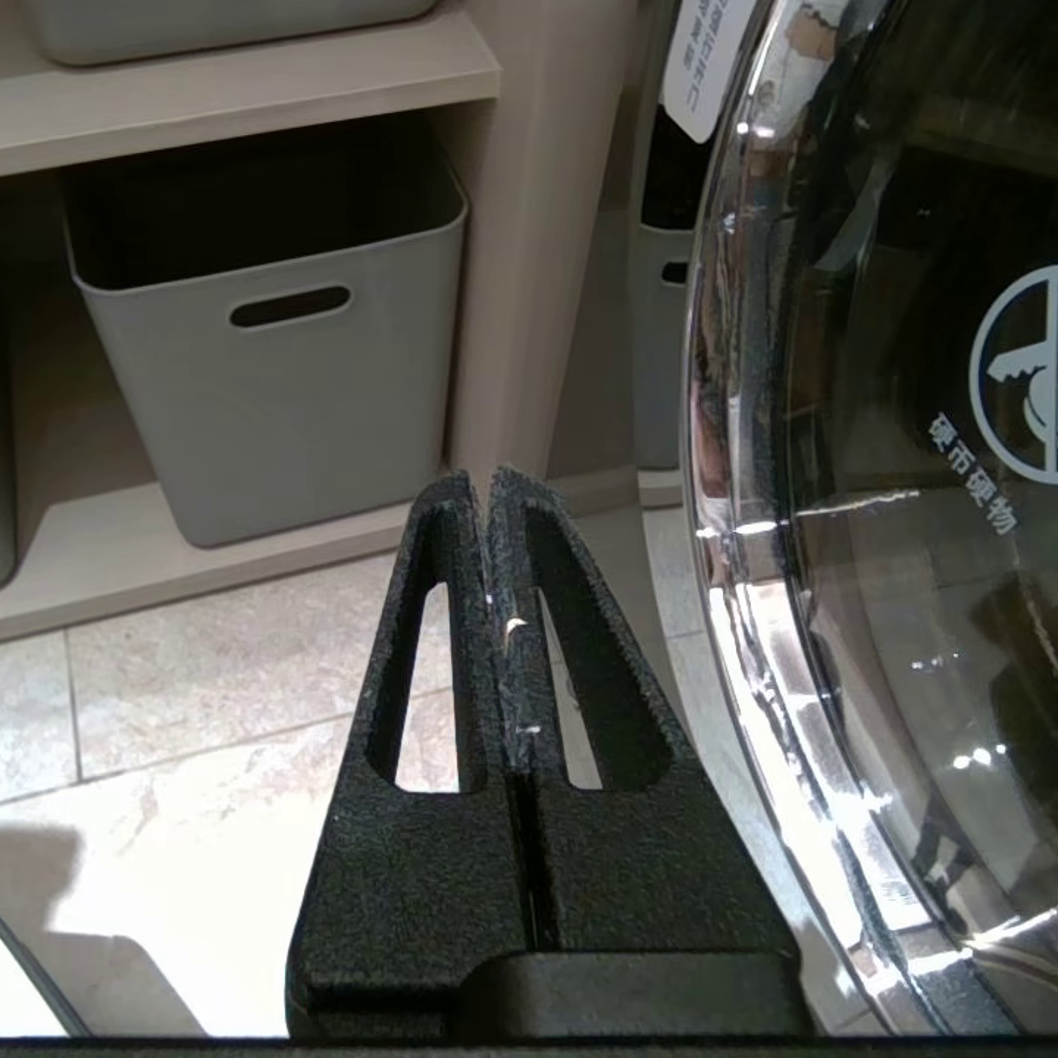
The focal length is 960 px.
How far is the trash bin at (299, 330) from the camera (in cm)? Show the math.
Real span: about 22.7 cm
Opposite edges: (111, 361), (454, 305)
Span in the image = sqrt((454 - 111)^2 + (361 - 305)^2) = 348 px
Depth = focal length * real span / span in the image = 960 * 22.7 / 348 = 62.6 cm
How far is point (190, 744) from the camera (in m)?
0.744
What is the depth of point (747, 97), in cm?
28.2
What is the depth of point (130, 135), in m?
0.487
